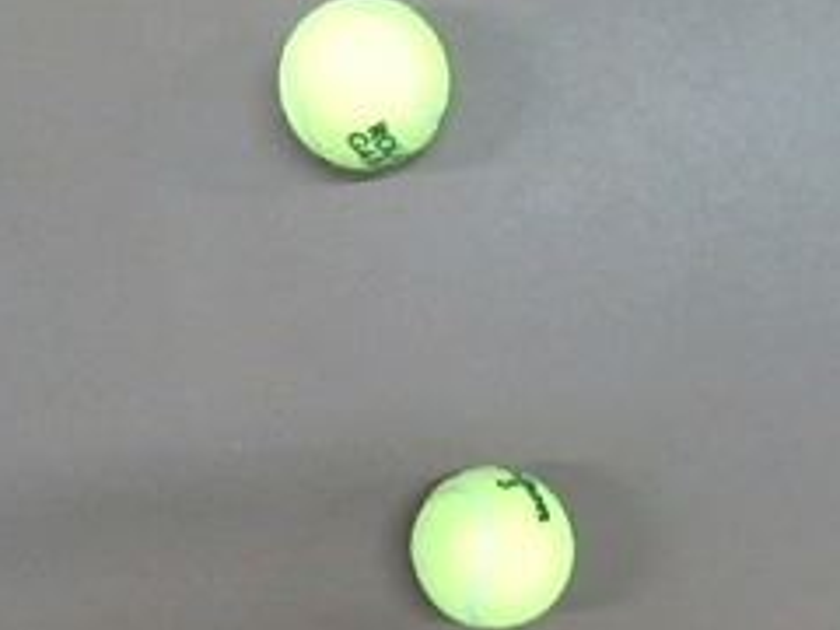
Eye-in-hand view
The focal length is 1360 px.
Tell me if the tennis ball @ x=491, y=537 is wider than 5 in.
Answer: Nope
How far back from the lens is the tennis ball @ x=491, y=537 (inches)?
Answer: 21.3 in
